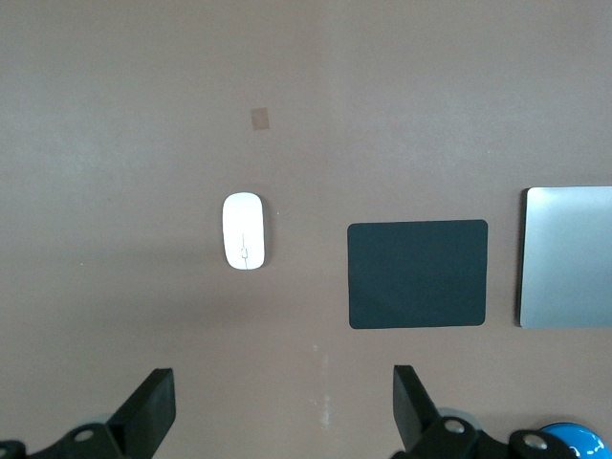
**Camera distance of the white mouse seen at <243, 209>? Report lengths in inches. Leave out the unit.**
21.0

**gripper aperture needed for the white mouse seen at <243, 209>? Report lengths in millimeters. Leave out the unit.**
59

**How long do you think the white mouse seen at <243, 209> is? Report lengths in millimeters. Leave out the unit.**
112

